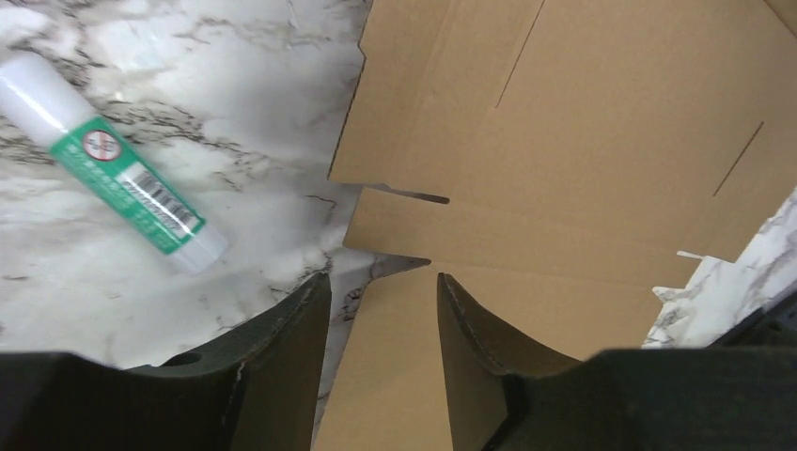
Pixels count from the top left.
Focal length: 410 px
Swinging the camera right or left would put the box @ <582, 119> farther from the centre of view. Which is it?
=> Left
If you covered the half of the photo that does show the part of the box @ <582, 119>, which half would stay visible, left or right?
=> Left
